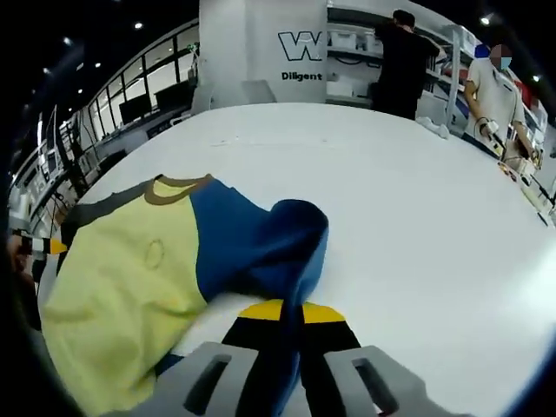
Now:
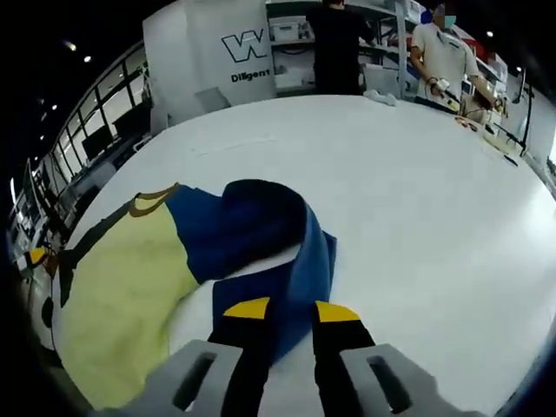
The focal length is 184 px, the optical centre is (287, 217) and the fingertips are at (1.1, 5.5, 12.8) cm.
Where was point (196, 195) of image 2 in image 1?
[231, 197]
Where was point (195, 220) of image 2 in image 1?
[221, 225]
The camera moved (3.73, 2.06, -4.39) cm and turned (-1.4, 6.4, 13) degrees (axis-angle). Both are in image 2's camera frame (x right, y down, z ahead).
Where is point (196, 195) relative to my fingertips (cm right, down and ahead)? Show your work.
In image 1: (231, 197)
Lens distortion: too large to triangulate
Depth by eye ~ 25.2 cm
Right of the camera ~ -13.8 cm
Down from the camera ~ -3.3 cm
From the fingertips = (right, down, depth) - fingertips = (-13.8, -3.3, 25.2) - (1.1, 5.5, 12.8) = (-14.9, -8.8, 12.4) cm
Is that point where the fingertips would close? no
